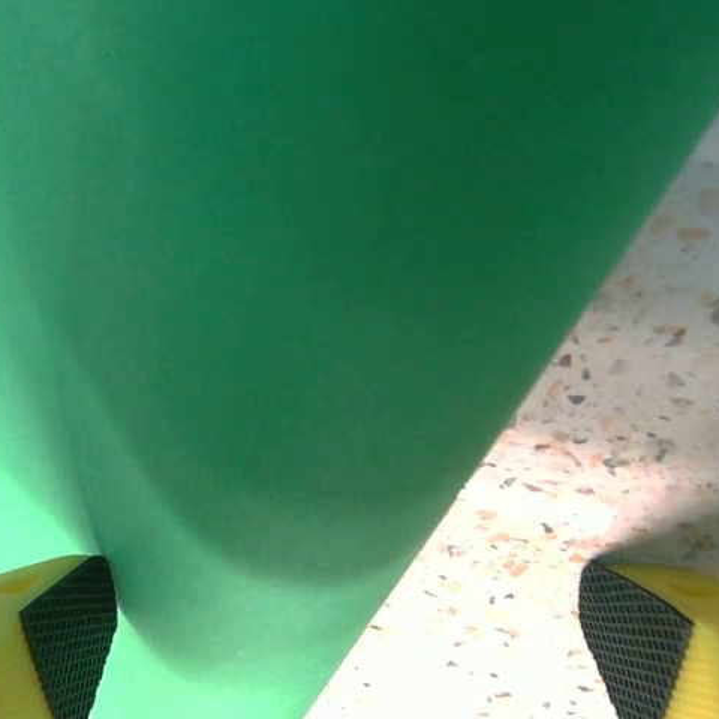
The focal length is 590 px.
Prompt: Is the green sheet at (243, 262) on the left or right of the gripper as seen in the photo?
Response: Left

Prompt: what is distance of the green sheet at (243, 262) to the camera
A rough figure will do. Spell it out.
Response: Three inches

